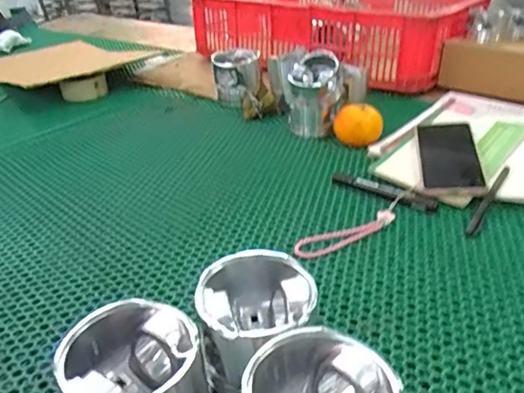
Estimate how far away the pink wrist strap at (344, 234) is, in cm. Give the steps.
Edges: (294, 254), (395, 217)
Real span: about 12.5 cm
Apparent span = sqrt((395 - 294)^2 + (254 - 217)^2) = 108 px
Focal length: about 500 px
Distance from the camera = focal length * real span / apparent span = 500 * 12.5 / 108 = 57.9 cm
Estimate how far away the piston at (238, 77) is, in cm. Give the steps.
Edges: (235, 48), (235, 107)
Real span: about 11.6 cm
Apparent span = 107 - 48 = 59 px
Distance from the camera = focal length * real span / apparent span = 500 * 11.6 / 59 = 98.3 cm
